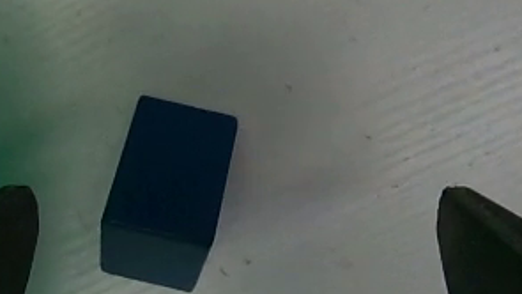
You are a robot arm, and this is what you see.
Q1. Splitting the photo down the middle, which half would be wrong to throw away if the dark blue block at pixel (163, 204) is needed, left or right?
A1. Left.

Q2. If this photo were flipped top-to-bottom, on which side would the dark blue block at pixel (163, 204) appear, right or left?
A2. Left.

